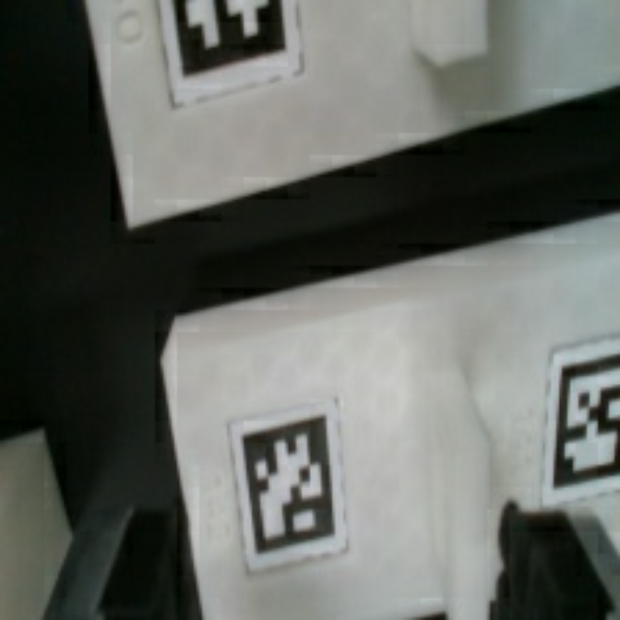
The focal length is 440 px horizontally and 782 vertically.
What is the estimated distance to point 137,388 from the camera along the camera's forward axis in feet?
0.366

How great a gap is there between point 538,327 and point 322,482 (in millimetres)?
53

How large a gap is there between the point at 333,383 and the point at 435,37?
0.158 feet

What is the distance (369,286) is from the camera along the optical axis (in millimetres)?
100

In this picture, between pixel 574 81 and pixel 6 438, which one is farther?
pixel 6 438

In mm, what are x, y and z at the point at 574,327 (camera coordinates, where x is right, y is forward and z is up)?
(58, 98, -3)

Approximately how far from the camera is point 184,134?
0.086m

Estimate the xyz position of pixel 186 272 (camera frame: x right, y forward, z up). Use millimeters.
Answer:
(-31, 105, 4)

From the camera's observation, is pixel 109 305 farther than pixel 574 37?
Yes

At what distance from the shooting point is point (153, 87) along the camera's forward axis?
84 mm

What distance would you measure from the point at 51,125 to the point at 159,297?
3.1 centimetres

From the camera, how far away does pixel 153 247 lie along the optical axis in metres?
0.103

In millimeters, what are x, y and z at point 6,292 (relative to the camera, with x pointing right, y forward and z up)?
(-73, 104, 2)

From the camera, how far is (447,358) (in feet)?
0.324

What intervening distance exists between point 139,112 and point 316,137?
0.034m

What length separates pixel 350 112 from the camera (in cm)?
8.6

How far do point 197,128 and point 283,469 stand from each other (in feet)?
0.158

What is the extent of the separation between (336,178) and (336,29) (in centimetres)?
2.3

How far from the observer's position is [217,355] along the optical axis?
3.83 inches

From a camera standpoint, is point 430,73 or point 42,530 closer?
point 430,73

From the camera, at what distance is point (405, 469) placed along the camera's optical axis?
10.5cm
